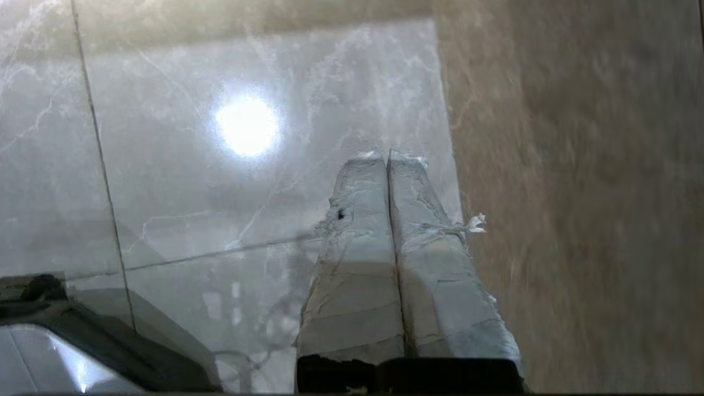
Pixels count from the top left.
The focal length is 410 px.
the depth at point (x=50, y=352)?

~16 inches.

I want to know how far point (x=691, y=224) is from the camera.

~12 inches.

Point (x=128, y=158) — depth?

~24 inches.

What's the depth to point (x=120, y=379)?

~16 inches.

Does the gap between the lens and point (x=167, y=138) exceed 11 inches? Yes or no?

Yes.

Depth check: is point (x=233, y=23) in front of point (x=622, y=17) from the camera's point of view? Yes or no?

No.

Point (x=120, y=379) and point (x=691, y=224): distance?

~21 inches.

